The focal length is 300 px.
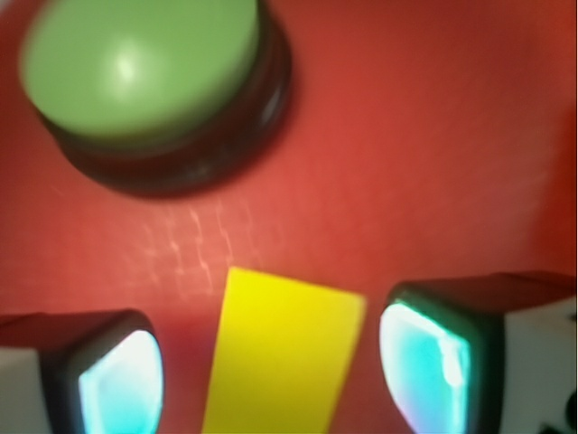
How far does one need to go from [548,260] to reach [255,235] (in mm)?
102

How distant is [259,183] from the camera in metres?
0.11

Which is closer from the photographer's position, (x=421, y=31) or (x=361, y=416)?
(x=361, y=416)

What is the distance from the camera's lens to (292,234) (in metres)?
0.10

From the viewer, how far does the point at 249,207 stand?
106 millimetres

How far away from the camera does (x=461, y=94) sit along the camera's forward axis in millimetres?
110

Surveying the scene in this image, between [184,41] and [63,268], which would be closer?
[184,41]

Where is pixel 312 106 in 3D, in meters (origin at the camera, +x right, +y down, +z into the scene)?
(0.014, -0.044, 0.112)

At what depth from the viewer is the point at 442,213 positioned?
0.10 meters

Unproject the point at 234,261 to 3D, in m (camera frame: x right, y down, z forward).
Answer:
(-0.014, 0.014, 0.102)

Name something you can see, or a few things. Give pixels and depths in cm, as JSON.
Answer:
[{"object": "pale green button", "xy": [145, 77], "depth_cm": 7.8}, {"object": "wedge", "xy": [282, 353], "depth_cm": 8.8}]

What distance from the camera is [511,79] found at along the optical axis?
11.0 cm

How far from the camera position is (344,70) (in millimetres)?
115

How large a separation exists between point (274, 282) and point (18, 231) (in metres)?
0.10

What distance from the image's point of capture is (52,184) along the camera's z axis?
0.11 metres

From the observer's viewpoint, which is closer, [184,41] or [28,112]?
[184,41]

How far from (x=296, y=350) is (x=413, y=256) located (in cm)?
4.9
